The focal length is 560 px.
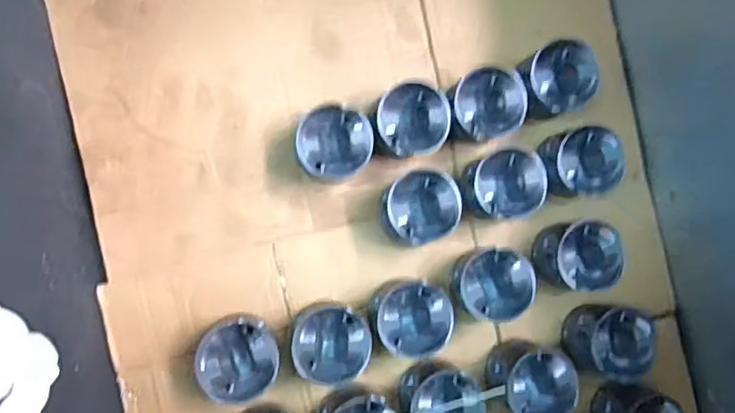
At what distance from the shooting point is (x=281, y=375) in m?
0.705

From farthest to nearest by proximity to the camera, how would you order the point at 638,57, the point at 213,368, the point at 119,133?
the point at 638,57 > the point at 119,133 > the point at 213,368

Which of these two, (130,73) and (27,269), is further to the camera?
(130,73)

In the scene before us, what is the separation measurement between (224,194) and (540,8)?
1.581 feet

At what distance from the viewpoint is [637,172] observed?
77.3cm

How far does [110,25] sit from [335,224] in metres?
0.357

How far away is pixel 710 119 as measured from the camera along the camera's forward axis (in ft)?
2.153

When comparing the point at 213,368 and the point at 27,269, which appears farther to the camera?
the point at 213,368

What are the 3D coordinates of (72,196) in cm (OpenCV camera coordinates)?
(-33.1, -1.1, 62.7)

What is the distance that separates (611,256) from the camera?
67.5cm

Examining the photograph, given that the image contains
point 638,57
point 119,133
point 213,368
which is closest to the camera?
point 213,368

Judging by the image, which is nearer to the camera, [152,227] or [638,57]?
[152,227]

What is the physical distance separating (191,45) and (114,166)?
0.172 m

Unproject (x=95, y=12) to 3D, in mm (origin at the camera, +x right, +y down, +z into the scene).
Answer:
(-321, -228, 658)

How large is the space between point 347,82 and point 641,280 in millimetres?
491

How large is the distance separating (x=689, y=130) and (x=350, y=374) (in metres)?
0.506

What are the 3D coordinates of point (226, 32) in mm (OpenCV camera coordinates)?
(-174, -216, 692)

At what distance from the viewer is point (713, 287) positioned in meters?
0.704

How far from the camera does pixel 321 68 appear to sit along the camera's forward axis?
0.705 metres

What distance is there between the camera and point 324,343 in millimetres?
664

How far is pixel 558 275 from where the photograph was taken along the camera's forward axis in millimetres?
668

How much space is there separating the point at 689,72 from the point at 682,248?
0.757 feet

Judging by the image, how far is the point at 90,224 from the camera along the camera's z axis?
2.147 ft
